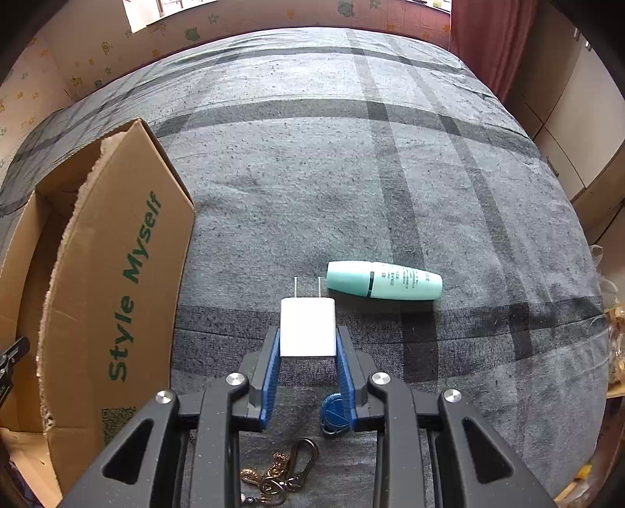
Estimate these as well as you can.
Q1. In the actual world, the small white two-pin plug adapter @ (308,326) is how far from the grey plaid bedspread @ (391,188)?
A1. 171 mm

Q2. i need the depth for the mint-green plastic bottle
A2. 163 mm

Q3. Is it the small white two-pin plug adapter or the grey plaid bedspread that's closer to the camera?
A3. the small white two-pin plug adapter

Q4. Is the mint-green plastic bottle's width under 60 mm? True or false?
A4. true

